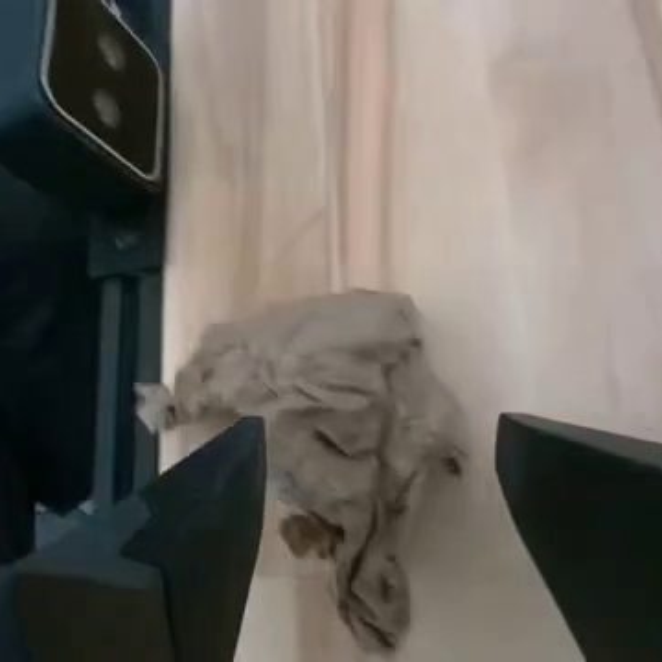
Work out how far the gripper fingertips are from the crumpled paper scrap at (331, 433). around 13 mm
